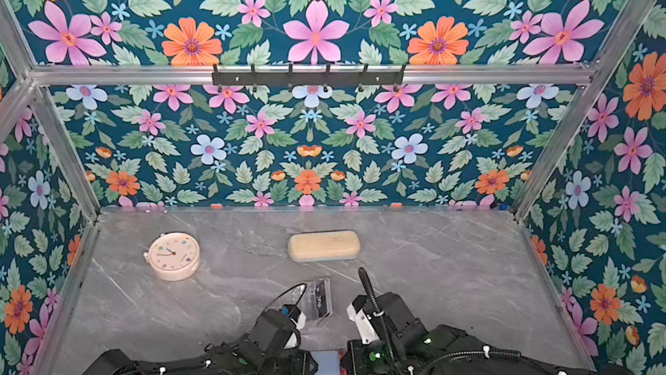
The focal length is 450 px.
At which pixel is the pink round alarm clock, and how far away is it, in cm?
(173, 255), 110.6 cm
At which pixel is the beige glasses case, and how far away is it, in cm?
(316, 244), 110.6 cm
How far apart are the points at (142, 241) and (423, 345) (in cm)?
79.8
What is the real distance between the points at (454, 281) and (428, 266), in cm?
7.0
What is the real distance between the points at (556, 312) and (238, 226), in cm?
81.6
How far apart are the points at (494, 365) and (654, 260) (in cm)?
51.9
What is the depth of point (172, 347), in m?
0.98
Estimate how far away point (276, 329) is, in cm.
71.9
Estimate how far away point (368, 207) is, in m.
1.27
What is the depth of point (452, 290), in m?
1.07
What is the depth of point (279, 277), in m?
1.10
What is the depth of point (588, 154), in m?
1.00
